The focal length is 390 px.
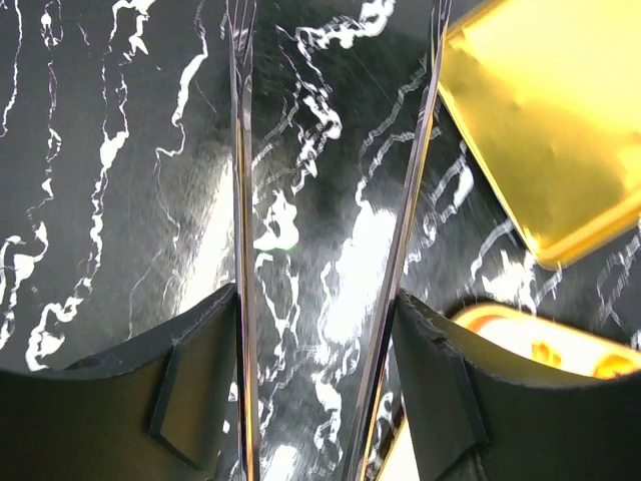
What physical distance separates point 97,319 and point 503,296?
30.4cm

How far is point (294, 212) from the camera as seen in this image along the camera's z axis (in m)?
0.274

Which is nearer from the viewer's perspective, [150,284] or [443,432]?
[443,432]

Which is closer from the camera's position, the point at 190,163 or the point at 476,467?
the point at 476,467

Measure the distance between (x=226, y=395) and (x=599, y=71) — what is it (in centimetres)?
29.7

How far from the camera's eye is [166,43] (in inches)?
9.76

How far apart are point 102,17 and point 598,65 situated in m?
0.321

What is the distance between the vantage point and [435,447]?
0.305 feet

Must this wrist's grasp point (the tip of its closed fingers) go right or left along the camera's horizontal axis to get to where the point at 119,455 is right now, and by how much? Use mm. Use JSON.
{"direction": "left", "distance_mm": 31}

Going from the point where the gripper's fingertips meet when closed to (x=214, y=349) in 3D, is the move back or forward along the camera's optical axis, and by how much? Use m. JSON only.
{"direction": "back", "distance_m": 0.041}

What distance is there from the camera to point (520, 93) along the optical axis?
0.256 metres

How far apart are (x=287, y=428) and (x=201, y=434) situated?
0.236 metres

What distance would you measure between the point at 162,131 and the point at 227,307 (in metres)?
0.185

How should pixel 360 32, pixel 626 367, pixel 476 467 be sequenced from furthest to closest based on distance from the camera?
pixel 626 367 > pixel 360 32 > pixel 476 467

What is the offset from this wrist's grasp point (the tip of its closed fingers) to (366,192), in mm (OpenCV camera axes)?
(32, -55, 123)

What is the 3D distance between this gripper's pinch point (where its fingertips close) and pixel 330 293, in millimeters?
140

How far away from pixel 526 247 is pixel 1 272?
0.381 meters

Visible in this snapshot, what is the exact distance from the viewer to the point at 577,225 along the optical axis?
10.85 inches

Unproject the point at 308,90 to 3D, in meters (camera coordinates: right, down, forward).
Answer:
(-0.009, -0.101, 0.256)

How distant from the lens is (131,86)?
25.3 centimetres

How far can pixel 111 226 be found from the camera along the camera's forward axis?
0.274m

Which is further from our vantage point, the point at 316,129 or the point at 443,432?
the point at 316,129

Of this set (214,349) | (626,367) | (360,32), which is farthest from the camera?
(626,367)

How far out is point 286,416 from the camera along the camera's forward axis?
310mm

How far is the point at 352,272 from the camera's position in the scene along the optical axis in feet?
0.933

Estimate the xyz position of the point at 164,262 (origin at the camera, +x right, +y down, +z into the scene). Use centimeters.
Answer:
(-11.3, 1.3, 28.0)

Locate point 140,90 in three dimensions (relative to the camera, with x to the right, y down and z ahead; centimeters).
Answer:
(-11.9, -10.1, 25.4)
